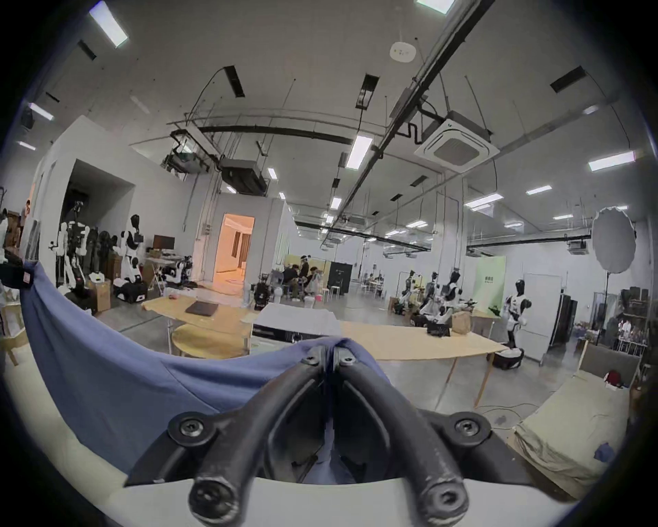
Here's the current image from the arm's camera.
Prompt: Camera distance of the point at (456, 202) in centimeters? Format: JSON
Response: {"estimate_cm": 571}

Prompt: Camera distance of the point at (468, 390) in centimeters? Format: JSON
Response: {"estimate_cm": 172}

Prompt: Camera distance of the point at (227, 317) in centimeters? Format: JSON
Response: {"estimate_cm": 136}

